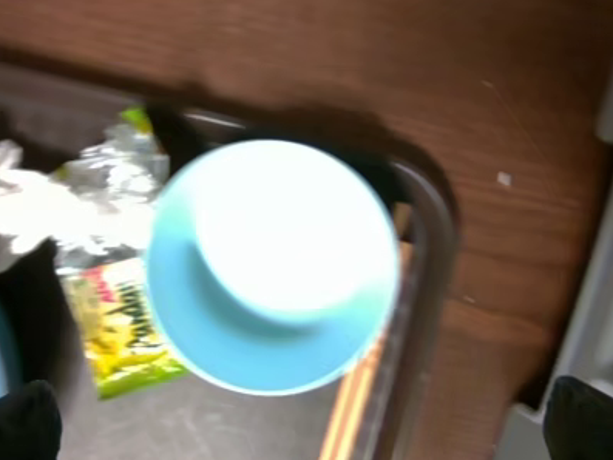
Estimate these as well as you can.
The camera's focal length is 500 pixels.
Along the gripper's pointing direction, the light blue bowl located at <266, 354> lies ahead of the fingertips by 14.1 cm.
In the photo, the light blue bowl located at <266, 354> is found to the left of the gripper.
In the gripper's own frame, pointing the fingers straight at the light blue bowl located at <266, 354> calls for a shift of 1.3 cm left and 9.2 cm down.
